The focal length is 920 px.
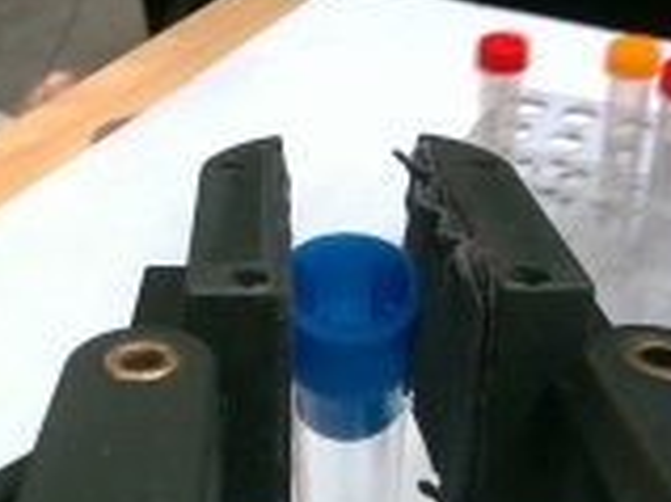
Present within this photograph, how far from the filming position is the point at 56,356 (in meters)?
0.42

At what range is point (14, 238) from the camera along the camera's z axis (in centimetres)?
49.0

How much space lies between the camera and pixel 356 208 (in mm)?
501

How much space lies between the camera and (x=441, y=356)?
8.7 cm

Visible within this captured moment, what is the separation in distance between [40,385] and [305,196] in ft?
0.60

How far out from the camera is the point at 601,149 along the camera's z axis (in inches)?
16.31

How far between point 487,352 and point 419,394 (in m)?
0.02

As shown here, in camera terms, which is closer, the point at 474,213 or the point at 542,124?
the point at 474,213

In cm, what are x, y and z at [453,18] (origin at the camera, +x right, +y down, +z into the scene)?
(8.7, -17.3, 68.0)

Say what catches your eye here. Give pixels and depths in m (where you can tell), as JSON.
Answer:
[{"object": "blue cap", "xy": [352, 314], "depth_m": 0.093}, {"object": "clear plastic rack", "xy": [639, 175]}]

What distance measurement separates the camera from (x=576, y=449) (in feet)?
0.25

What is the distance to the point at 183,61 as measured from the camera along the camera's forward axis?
0.69m

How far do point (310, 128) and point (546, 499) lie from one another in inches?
19.47

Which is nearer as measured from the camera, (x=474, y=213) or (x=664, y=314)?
(x=474, y=213)

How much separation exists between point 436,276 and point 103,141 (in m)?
0.51

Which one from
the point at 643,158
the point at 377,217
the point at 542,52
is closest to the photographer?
the point at 643,158

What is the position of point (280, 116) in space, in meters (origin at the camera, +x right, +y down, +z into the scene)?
(-0.036, -0.087, 0.581)

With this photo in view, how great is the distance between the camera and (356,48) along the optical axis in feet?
2.13
